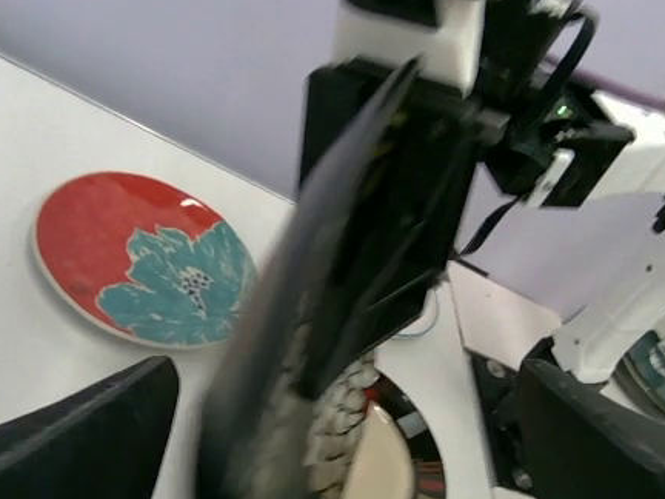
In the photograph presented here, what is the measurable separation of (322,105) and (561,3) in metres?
0.12

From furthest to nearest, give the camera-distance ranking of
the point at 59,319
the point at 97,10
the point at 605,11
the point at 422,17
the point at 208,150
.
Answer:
the point at 208,150, the point at 97,10, the point at 605,11, the point at 59,319, the point at 422,17

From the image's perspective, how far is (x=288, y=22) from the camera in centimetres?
73.1

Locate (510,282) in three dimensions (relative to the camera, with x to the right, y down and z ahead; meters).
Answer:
(0.302, 0.056, 1.004)

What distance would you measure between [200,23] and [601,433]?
73.0 cm

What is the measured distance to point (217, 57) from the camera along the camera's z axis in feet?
2.49

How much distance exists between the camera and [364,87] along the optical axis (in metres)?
0.24

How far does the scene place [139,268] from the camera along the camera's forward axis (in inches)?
22.61

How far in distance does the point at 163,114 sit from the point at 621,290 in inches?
23.30

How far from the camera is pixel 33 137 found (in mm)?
627

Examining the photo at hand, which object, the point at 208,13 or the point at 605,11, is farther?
the point at 208,13

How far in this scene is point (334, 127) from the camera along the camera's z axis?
24.5 centimetres

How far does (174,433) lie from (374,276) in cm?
32.2

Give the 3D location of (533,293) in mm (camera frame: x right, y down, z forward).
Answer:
(348, 76, 1020)

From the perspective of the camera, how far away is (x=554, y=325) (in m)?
1.01

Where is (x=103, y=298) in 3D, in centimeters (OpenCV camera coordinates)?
(-19.4, 4.2, 52.1)

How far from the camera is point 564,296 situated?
1.03m

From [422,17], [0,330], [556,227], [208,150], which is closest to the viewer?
[422,17]

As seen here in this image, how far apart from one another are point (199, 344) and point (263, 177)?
37.9 cm

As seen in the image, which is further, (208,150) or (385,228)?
(208,150)

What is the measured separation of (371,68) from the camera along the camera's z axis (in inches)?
9.54

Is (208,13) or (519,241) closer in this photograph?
(208,13)

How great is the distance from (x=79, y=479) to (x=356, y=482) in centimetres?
48.5
